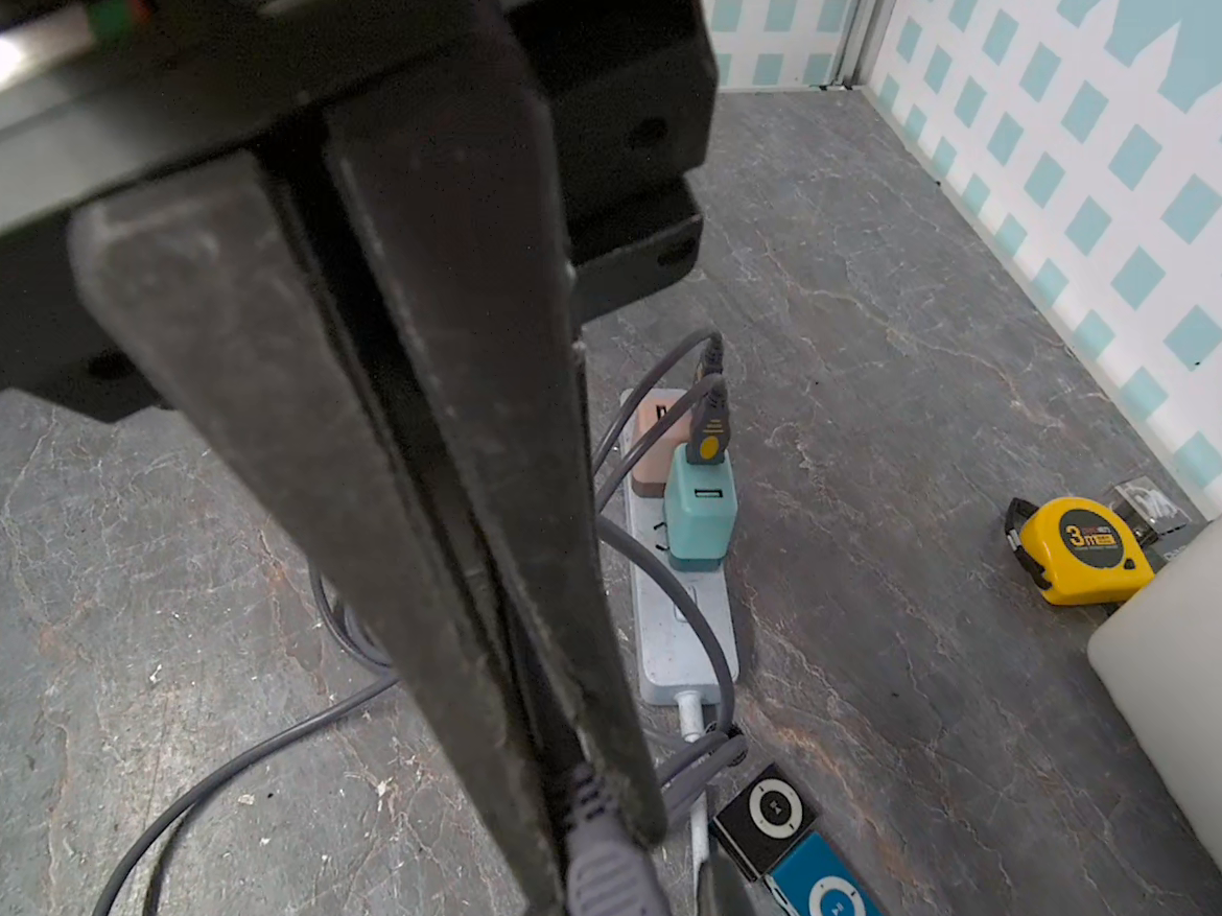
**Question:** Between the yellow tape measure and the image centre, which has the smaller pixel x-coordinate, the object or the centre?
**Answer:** The centre.

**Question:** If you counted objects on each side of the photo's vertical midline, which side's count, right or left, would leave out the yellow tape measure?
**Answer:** Left.

